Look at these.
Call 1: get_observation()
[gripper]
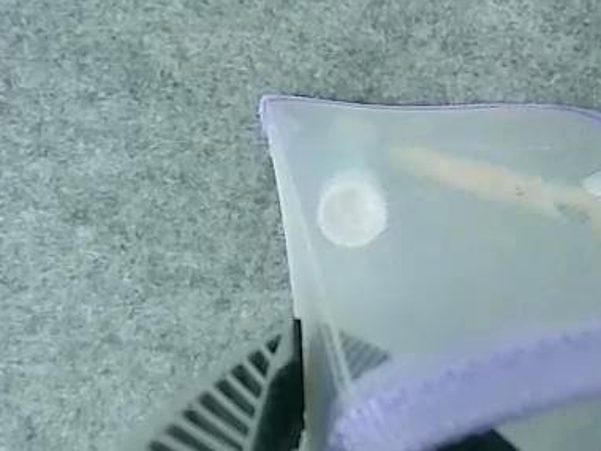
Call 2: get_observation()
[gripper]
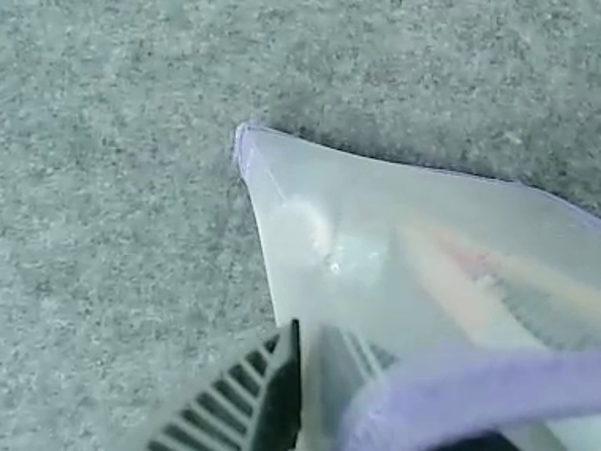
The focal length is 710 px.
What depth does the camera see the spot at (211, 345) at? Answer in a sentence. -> The distance between the lens and the spot at (211, 345) is 11.3 in.
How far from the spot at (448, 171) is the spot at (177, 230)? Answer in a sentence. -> The real-world distance between the spot at (177, 230) and the spot at (448, 171) is approximately 4.5 in.
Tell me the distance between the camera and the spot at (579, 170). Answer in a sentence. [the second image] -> From where the picture was taken, the spot at (579, 170) is about 11.6 in away.
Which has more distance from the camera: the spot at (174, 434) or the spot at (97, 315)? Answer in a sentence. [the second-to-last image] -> Between the spot at (97, 315) and the spot at (174, 434), the object deeper in the scene is the spot at (97, 315).
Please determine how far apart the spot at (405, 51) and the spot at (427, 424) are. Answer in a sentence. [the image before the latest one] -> The Euclidean distance from the spot at (405, 51) to the spot at (427, 424) measures 8.7 in.
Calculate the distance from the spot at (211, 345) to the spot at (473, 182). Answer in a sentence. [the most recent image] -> Measured in 3D, the distance from the spot at (211, 345) to the spot at (473, 182) is 4.9 in.
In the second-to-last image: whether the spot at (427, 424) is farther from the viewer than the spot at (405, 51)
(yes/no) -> no
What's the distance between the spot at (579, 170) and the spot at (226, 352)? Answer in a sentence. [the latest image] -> Measured point to point, the spot at (579, 170) and the spot at (226, 352) are 6.5 in apart.
